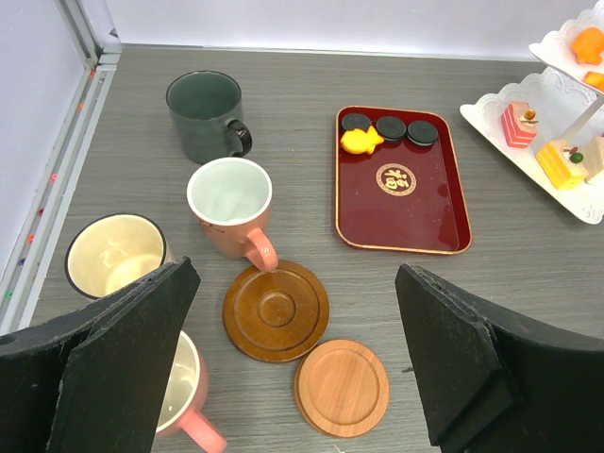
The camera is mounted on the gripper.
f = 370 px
is a 9.6 centimetres opening between the fingers wide enough for the dark red tray near (425, 221)? Answer yes or no.
no

Picture-wise, is the pink mug near (229, 191) up or down from the dark green mug near (202, 98)?
down

Toward which side of the frame must the cream mug near (120, 247) be moved to get to the dark red tray near (425, 221)? Say left or right.
right

Versus the cream mug near (120, 247), is the pink mug near (229, 191) further right or further left in the image?
right

Does the dark red tray near (425, 221) appear to the left or to the right of the dark green mug near (202, 98) in the frame?
right

The cream mug near (120, 247) remains still. In the picture, must the dark green mug near (202, 98) travel down or up to get to it?
down

In image coordinates, must the dark green mug near (202, 98) move up or down to reach the dark red tray near (425, 221)?
down

Quick one: the pink mug near (229, 191) wider than 11 centimetres? Answer yes or no.
no

